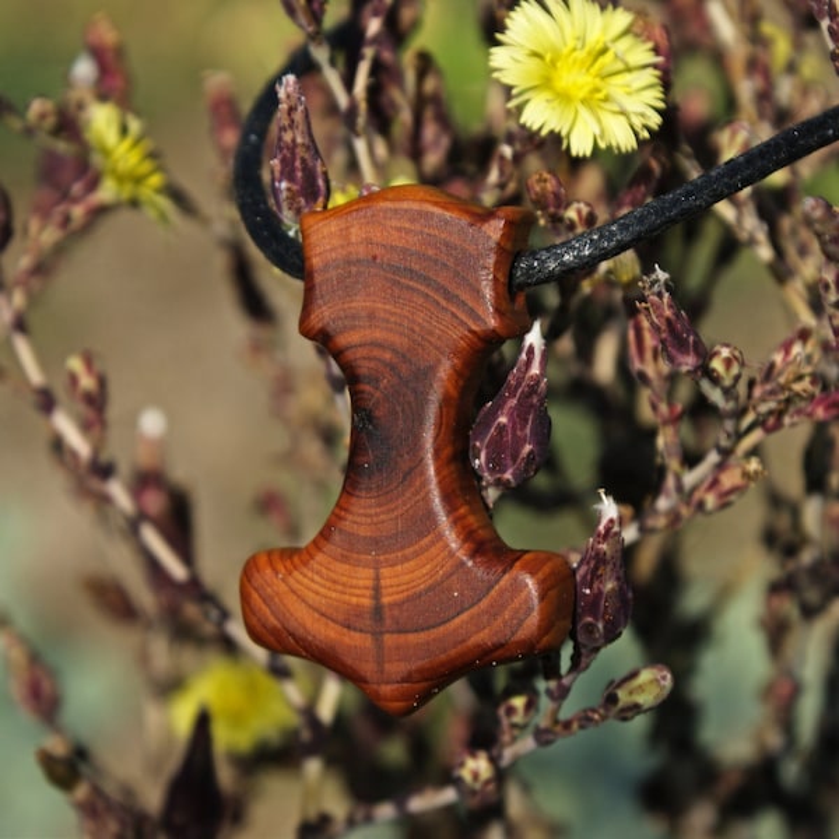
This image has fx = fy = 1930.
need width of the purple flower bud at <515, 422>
6 millimeters
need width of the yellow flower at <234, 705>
16 millimeters
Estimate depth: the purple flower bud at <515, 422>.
163 millimeters
